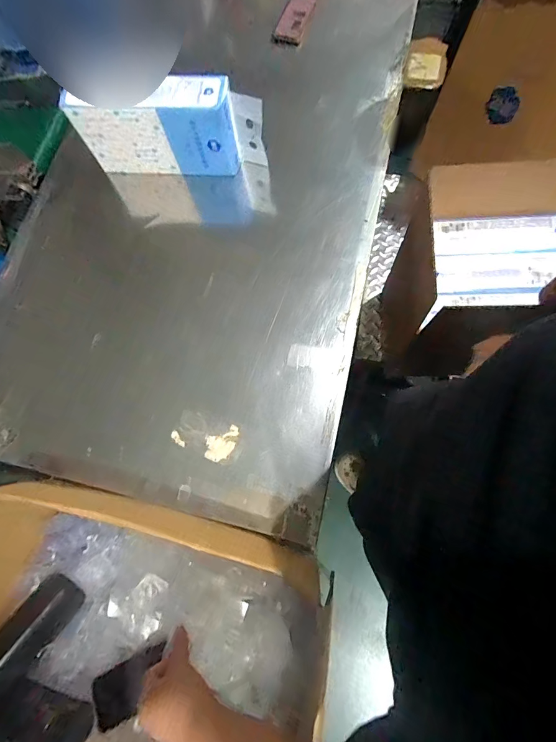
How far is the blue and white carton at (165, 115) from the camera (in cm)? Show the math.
Endpoints: (61, 109), (233, 110)
Real size ~ 36.0 cm
Size in pixels = sqrt((233 - 61)**2 + (110 - 109)**2) = 172 px
Focal length ~ 350 px
Distance = focal length * real size / size in pixels = 350 * 36.0 / 172 = 73.3 cm
